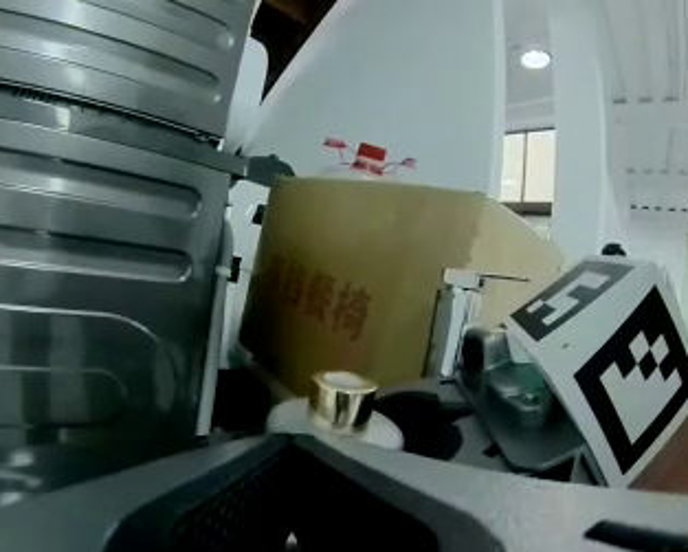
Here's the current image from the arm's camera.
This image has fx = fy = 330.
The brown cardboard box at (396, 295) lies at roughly 51.9 cm from the camera.
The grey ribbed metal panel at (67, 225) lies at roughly 32.5 cm from the camera.
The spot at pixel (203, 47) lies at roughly 41.1 cm from the camera.
